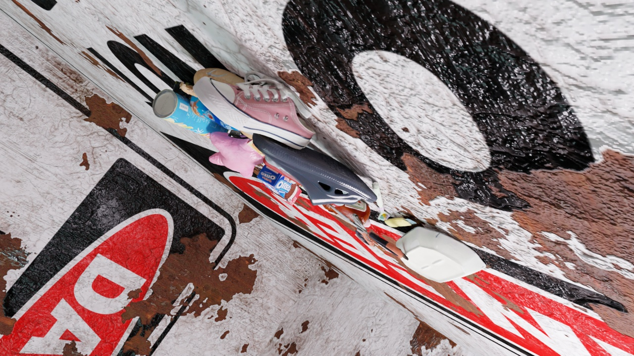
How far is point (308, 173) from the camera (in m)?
0.928
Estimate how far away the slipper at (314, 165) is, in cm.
84.9
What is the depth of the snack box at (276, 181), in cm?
121.2
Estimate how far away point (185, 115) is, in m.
1.077
